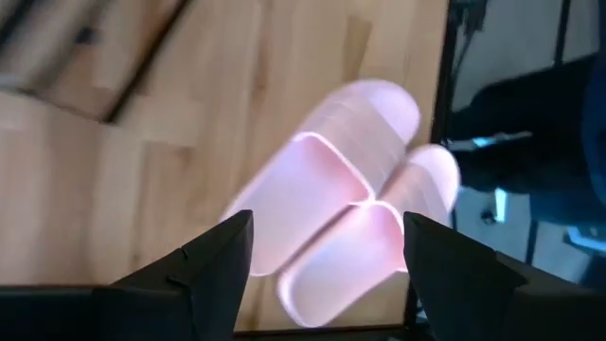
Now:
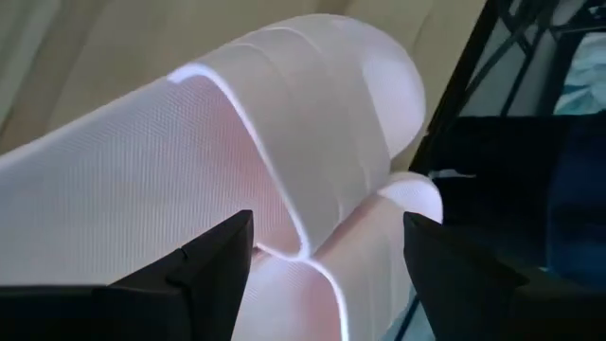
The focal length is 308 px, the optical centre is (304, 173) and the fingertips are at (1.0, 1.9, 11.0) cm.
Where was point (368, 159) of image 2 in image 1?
[393, 145]
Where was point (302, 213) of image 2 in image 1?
[369, 178]
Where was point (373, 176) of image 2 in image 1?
[397, 155]
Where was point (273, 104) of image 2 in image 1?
[344, 139]
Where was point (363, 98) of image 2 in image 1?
[381, 119]
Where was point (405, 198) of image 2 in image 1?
[426, 159]
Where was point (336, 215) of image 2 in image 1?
[382, 177]
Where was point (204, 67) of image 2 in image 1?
[308, 132]
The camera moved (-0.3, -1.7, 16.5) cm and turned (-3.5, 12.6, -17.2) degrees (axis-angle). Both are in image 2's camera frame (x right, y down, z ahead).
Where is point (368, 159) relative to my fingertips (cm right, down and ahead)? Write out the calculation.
Match in image 1: (393, 145)
Lens distortion: small
Without the rotation = (393, 145) rotated by (3.5, -12.6, 17.2) degrees = (331, 144)
Disparity in x = 331 − 368 = -37 px
Pixels from centre = 331 − 304 = 27 px
Depth = (focal length × move right − pixels from centre × move ahead) / disparity = (308 × (-0.3) − 27 × 16.5) / (-37) = (-92.4 − 445.5) / (-37) = -537.9 / (-37) = 14.5 cm
Right of the camera = (x − centre x) × depth / focal length = (368 − 304) × 14.5 / 308 = 3.0 cm
Down from the camera = (y − centre y) × depth / focal length = (159 − 173) × 14.5 / 308 = -0.7 cm
Offset = (right, down, depth) − fingertips = (3.0, -0.7, 14.5) − (1.0, 1.9, 11.0) = (2.0, -2.6, 3.5) cm
Would the fingertips close on that exact spot? no
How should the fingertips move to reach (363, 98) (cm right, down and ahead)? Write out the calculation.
Match in image 1: (381, 119)
Lens distortion: small
Without the rotation = (381, 119) rotated by (3.5, -12.6, 17.2) degrees = (328, 117)
Disparity in x = 328 − 363 = -35 px
Pixels from centre = 328 − 304 = 24 px
Depth = (focal length × move right − pixels from centre × move ahead) / disparity = (308 × (-0.3) − 24 × 16.5) / (-35) = (-92.4 − 396) / (-35) = -488.4 / (-35) = 14.0 cm
Right of the camera = (x − centre x) × depth / focal length = (363 − 304) × 14.0 / 308 = 2.7 cm
Down from the camera = (y − centre y) × depth / focal length = (98 − 173) × 14.0 / 308 = -3.4 cm
Offset = (right, down, depth) − fingertips = (2.7, -3.4, 14.0) − (1.0, 1.9, 11.0) = (1.7, -5.3, 3.0) cm
Would the fingertips close on that exact spot? no
